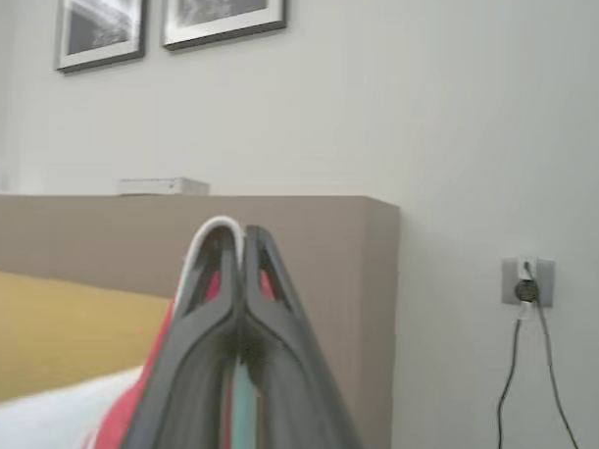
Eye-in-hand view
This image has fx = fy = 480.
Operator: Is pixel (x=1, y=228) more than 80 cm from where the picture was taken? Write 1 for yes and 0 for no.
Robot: 1
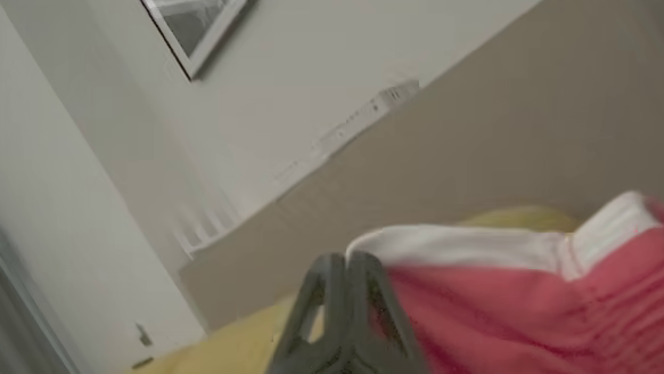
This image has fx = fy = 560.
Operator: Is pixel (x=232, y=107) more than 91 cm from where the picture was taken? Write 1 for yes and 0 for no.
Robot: 1
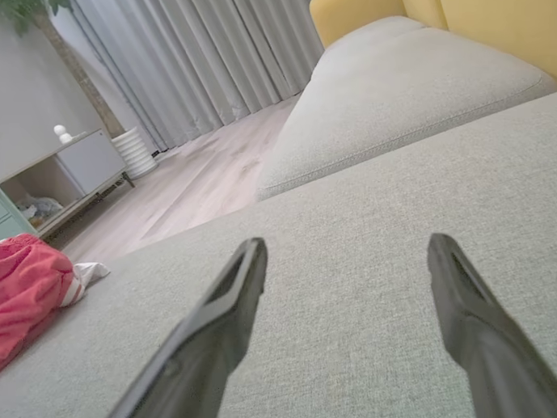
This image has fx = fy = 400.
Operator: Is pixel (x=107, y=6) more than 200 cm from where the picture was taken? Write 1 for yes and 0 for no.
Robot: 1
